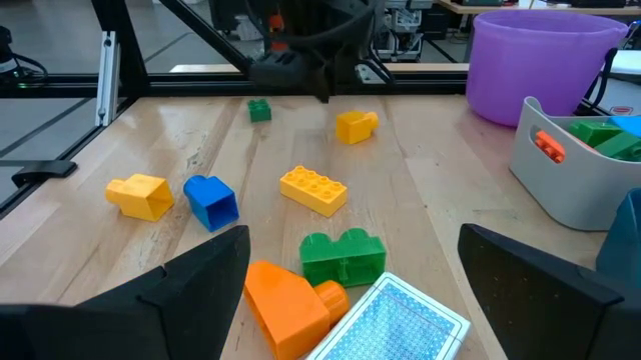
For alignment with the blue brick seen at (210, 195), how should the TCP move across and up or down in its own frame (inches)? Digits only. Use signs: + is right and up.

(-4.4, -2.3)

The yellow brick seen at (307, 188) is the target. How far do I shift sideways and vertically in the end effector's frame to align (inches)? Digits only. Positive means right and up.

(-1.0, -2.5)

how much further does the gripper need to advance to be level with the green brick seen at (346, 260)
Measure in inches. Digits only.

4.2

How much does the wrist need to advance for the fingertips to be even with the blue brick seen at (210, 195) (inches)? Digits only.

6.9

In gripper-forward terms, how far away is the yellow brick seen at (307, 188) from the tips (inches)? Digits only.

8.0

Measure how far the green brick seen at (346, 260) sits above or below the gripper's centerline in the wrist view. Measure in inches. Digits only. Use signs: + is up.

-3.3

